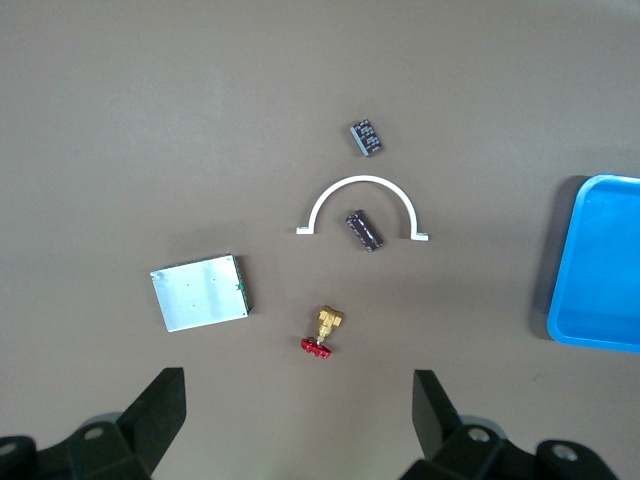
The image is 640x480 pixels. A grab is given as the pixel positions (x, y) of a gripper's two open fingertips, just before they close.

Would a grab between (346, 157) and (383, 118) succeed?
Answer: Yes

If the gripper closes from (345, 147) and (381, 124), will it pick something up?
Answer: Yes

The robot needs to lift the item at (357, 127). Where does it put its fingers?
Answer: [[350, 146], [379, 129]]

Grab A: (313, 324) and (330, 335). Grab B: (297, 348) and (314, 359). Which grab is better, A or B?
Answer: A

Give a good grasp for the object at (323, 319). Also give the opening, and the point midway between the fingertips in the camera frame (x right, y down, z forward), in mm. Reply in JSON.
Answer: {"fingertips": [[311, 324], [335, 333]], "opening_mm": 40, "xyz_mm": [1, 135, 623]}

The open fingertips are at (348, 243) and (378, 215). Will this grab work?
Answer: Yes

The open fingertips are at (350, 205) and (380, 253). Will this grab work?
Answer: Yes

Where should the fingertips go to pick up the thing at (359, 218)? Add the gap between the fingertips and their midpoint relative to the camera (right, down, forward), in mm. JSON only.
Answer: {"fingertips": [[351, 239], [376, 221]], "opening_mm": 47, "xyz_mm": [63, -22, 597]}

